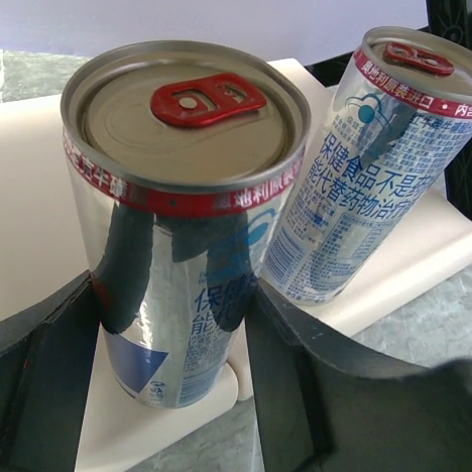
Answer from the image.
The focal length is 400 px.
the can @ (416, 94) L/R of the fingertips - Right
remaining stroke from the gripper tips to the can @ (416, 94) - 3.7cm
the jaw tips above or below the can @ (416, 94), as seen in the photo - Below
